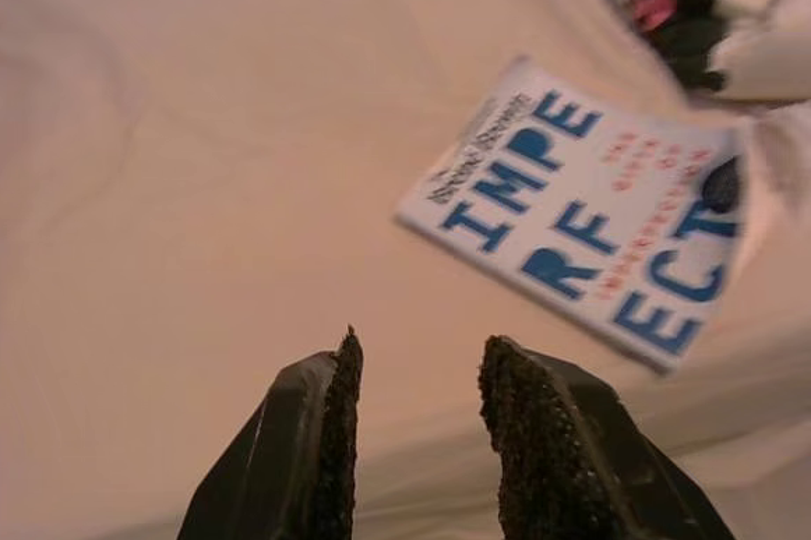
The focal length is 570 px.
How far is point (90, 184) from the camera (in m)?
0.46
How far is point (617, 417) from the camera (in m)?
0.07
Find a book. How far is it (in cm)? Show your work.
Position in the image: (586, 212)
Edge pixels: (472, 121), (727, 270)
Size in the image = sqrt((727 - 472)^2 + (270 - 121)^2) = 295 px
Physical size ≈ 19.6 cm
Distance from the camera = focal length * physical size / size in the image = 570 * 19.6 / 295 = 37.9 cm
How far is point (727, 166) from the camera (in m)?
0.33
